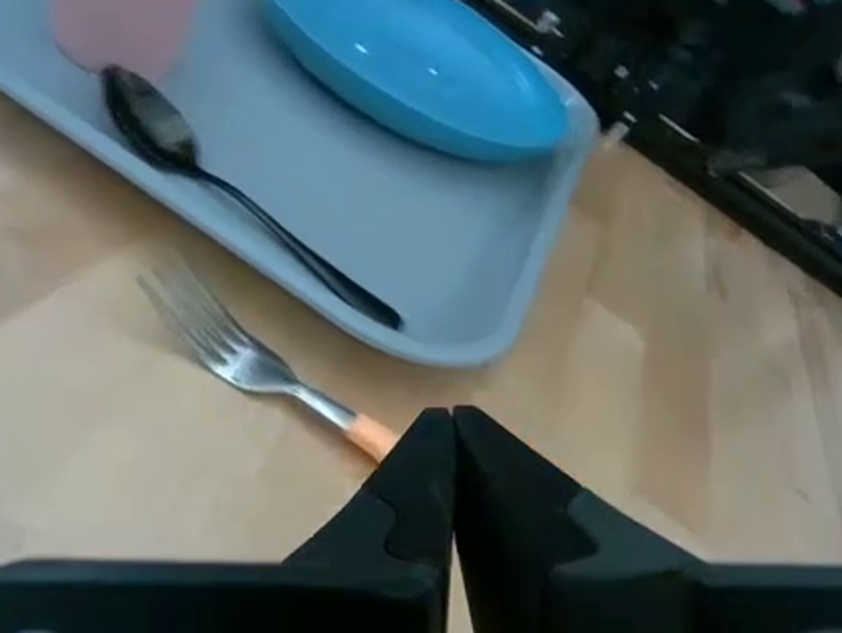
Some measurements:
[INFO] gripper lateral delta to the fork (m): left 0.07
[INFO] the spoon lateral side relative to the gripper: left
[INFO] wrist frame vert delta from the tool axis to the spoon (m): up 0.04
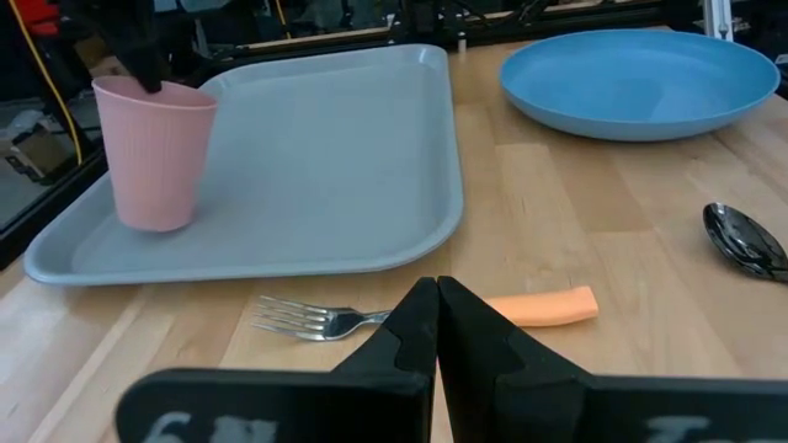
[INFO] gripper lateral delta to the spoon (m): right 0.20
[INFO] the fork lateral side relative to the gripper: left
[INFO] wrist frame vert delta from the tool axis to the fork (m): down 0.09
